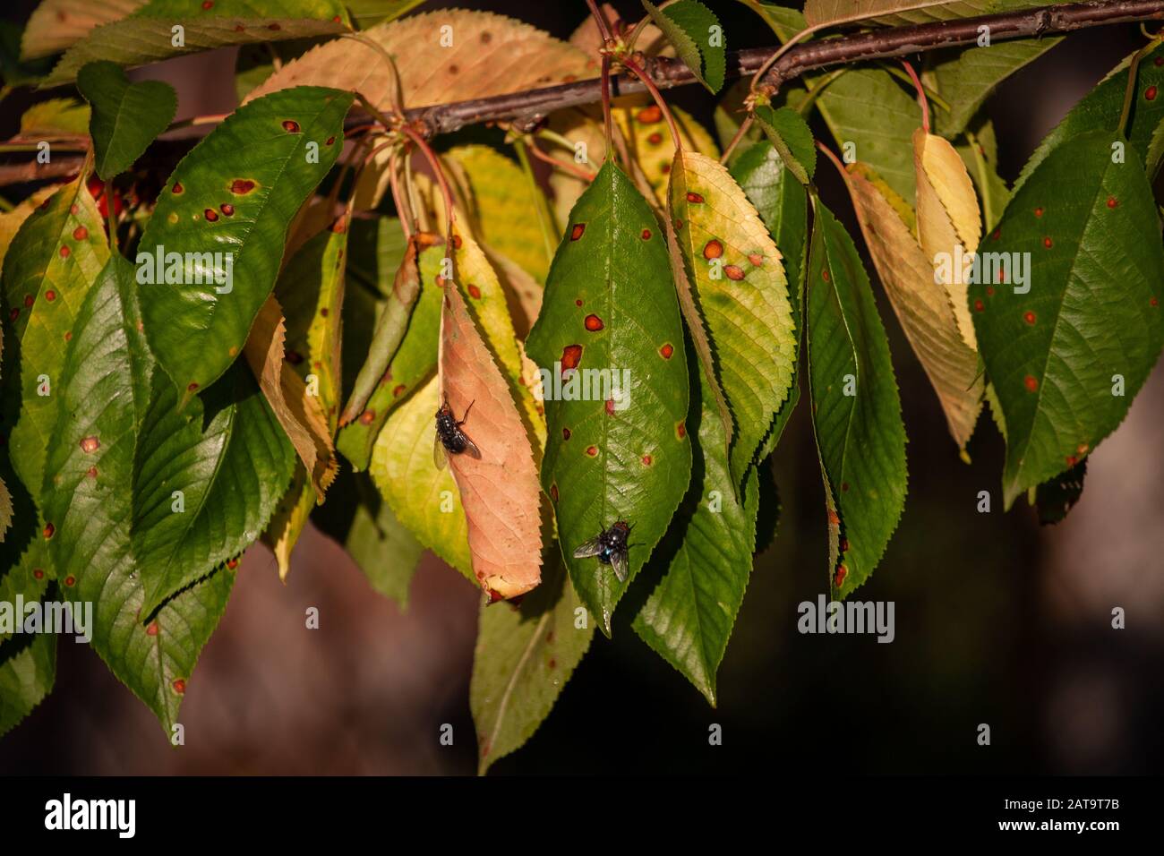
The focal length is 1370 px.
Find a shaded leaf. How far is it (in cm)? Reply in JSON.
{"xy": [620, 346], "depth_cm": 23.5}
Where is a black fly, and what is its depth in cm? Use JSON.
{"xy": [452, 436], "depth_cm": 24.9}
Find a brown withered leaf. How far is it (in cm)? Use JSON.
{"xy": [439, 58], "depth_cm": 28.8}
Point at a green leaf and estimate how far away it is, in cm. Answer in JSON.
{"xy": [107, 504], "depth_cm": 26.0}
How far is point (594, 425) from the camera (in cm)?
23.5
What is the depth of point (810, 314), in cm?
24.4
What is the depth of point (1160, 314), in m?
0.23
